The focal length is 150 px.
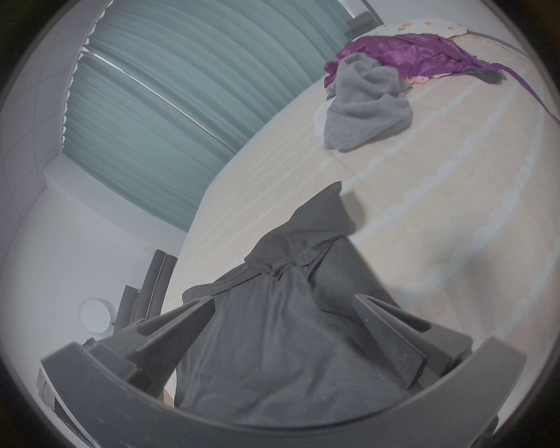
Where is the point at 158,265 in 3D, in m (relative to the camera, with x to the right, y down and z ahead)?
(-1.719, 0.579, 1.745)

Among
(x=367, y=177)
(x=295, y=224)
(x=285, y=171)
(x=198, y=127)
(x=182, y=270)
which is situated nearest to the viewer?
(x=295, y=224)

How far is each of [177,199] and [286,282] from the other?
84.74 inches

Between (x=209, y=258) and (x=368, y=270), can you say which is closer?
(x=368, y=270)

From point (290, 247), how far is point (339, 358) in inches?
4.88

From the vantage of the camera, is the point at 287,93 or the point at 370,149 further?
the point at 287,93

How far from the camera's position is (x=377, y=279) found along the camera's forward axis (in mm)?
121

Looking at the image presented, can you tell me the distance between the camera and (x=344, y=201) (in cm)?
19.1

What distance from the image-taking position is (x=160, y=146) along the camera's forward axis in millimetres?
1236

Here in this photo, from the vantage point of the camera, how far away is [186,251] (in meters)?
0.708

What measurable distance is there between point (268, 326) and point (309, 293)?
0.072 metres

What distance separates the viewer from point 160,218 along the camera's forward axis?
1.977 metres

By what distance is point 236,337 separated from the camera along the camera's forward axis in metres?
0.194

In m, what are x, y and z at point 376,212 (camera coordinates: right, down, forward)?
(0.109, -0.013, 0.152)

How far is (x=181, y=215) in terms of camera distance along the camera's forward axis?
6.552 ft

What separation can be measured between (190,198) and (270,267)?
201.9 centimetres

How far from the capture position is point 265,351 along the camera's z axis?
5.96 inches

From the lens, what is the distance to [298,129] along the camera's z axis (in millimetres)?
438

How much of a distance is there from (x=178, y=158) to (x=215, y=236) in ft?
4.849

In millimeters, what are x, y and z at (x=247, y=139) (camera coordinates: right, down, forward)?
(-310, -823, 1338)

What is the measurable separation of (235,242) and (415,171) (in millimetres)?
354

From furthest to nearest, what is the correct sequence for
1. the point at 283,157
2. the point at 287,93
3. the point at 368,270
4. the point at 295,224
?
the point at 287,93 → the point at 283,157 → the point at 295,224 → the point at 368,270

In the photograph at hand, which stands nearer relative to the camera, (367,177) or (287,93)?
(367,177)
